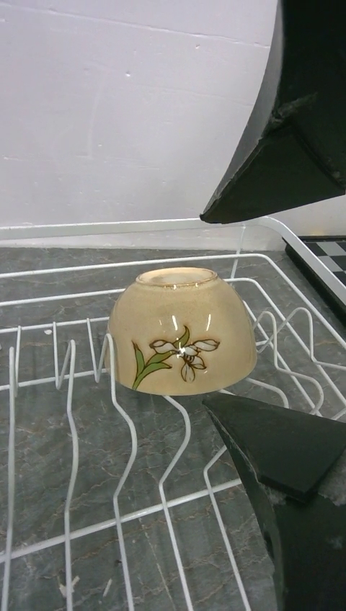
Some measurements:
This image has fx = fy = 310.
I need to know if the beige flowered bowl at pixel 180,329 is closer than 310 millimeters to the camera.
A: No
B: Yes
B
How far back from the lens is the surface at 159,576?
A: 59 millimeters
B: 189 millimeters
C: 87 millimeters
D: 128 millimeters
B
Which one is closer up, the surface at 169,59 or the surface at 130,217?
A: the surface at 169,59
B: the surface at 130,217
A
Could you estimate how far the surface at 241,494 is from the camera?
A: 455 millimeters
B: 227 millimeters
B
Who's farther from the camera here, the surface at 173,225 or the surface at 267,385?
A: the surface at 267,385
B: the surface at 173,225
B
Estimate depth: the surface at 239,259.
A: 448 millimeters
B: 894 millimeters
A
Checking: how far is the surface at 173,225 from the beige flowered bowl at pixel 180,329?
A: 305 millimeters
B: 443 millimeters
A
